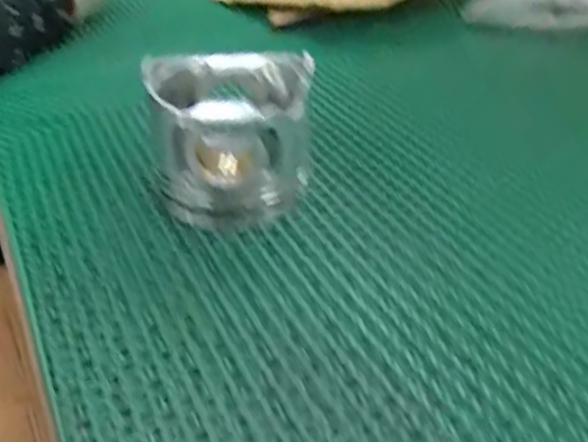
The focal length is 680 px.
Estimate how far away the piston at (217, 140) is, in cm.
49.0
